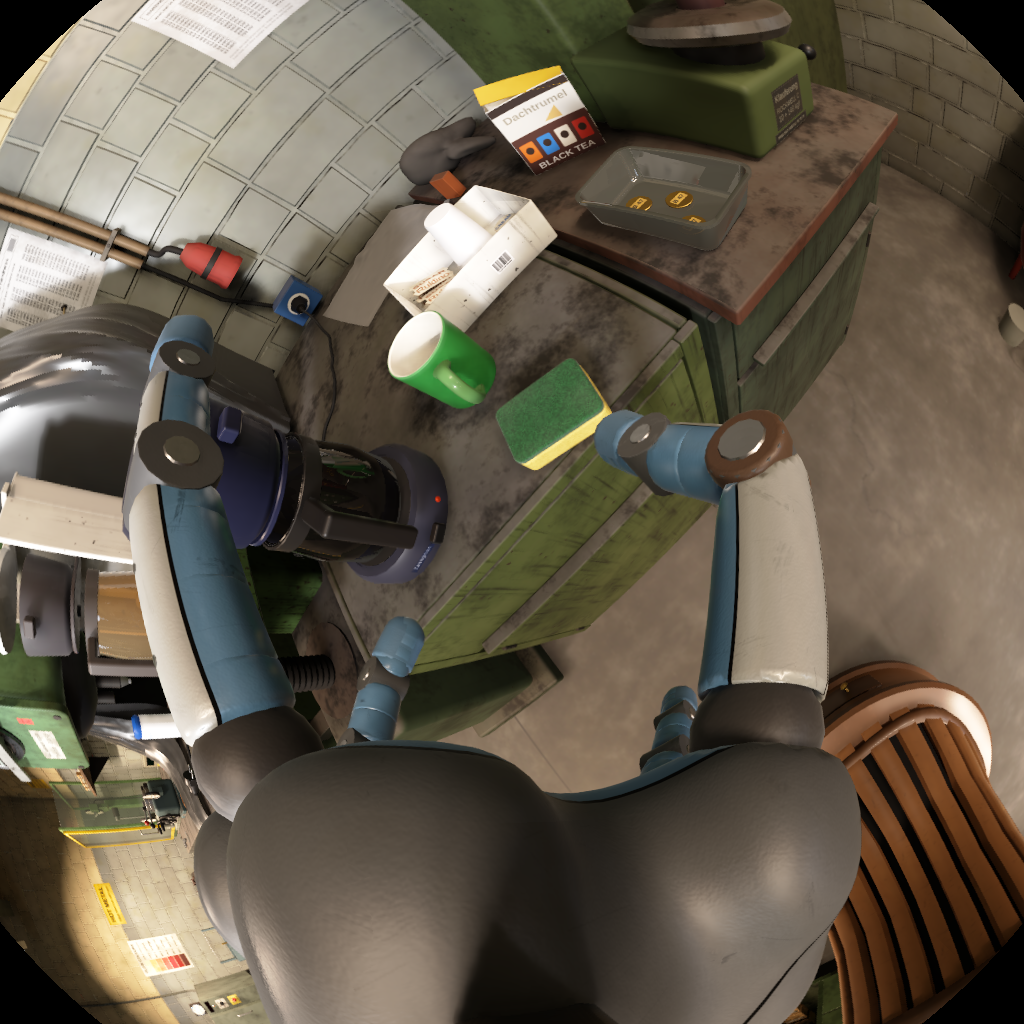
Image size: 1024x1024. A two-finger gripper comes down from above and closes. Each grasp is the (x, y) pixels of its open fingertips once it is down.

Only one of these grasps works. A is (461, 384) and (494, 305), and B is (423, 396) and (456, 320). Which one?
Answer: B

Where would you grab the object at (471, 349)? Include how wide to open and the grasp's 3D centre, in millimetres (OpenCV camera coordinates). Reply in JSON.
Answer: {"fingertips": [[426, 397], [458, 320]], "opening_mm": 90, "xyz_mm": [-72, -159, 382]}

